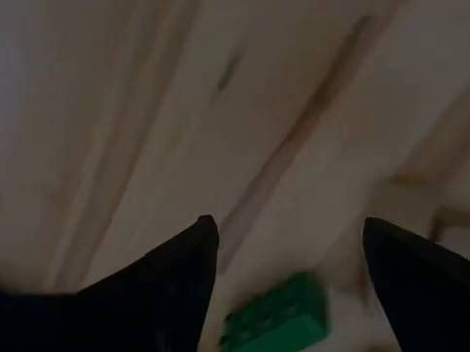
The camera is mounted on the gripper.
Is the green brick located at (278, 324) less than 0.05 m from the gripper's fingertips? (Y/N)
N
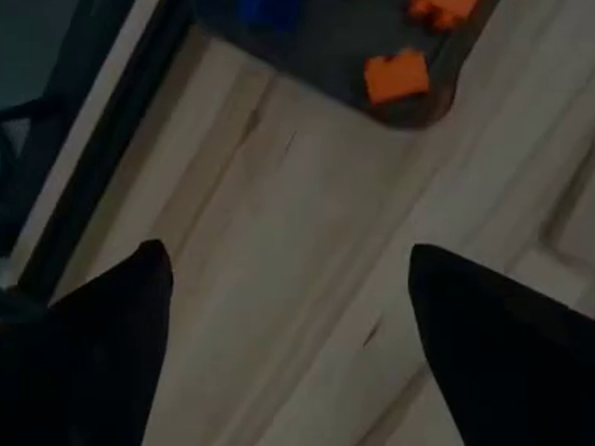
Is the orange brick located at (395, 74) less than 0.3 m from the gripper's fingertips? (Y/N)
Y
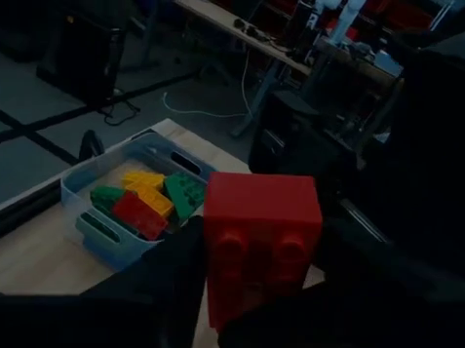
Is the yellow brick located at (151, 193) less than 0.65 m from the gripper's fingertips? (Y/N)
Y
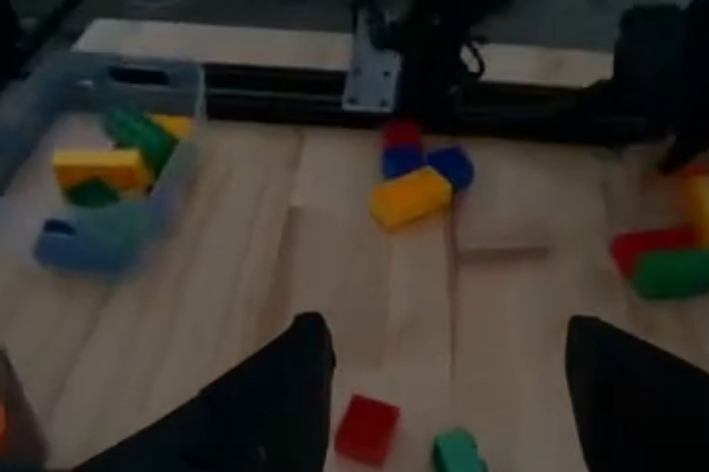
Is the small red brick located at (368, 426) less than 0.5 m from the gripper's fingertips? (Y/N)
Y
